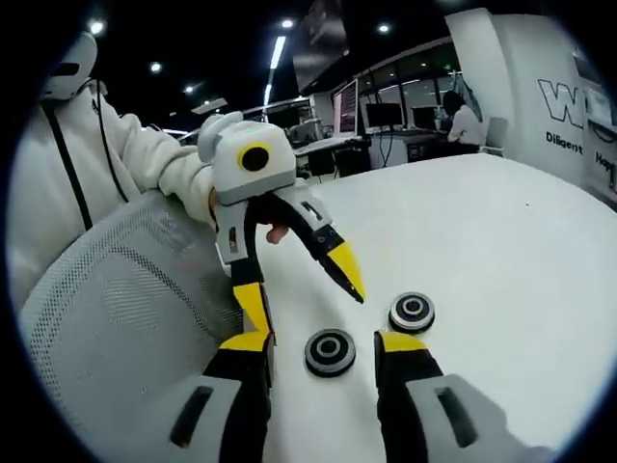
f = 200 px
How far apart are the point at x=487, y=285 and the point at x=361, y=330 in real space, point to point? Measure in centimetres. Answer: Around 16.0 centimetres.
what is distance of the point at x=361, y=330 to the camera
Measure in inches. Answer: Around 7.0 inches.
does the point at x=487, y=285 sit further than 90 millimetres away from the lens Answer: Yes.
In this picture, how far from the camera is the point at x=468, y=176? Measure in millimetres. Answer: Around 483 millimetres.
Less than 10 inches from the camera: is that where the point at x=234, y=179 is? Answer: Yes.
